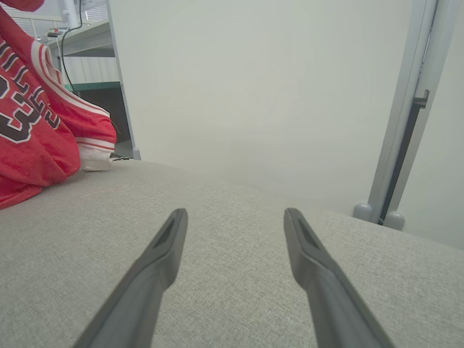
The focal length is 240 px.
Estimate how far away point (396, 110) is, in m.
0.481
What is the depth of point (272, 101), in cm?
62.8
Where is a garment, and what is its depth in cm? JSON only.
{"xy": [17, 131], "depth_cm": 31.9}
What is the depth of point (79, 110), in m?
0.392
